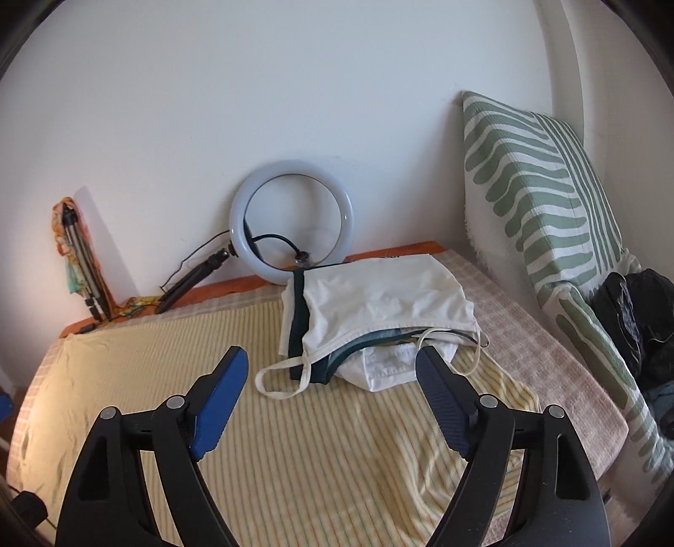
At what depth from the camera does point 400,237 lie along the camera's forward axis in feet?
2.100

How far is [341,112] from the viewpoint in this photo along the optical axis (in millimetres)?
448

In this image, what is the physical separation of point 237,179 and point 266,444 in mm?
466

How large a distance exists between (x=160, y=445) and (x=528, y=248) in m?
0.612

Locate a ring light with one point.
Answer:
(291,223)

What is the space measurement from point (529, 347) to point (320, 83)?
610 mm

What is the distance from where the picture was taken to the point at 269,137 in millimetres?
444

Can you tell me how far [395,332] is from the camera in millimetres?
328

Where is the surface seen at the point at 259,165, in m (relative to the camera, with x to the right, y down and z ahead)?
(-0.147, -0.225, 0.467)

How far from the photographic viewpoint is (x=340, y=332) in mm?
315

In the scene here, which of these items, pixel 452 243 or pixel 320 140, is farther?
pixel 452 243

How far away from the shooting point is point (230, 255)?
0.514m

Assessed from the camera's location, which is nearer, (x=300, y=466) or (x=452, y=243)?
(x=300, y=466)

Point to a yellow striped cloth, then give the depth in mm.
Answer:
(295, 442), 258 mm

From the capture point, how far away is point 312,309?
0.343 m

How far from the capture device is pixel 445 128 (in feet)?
1.674

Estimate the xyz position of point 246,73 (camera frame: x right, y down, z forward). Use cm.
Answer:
(-16.6, -39.0, 35.8)

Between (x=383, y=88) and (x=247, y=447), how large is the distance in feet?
2.199

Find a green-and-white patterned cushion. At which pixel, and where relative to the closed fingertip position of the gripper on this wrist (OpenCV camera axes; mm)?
(544,202), offset (464, -202, 280)

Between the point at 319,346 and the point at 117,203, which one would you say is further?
the point at 117,203
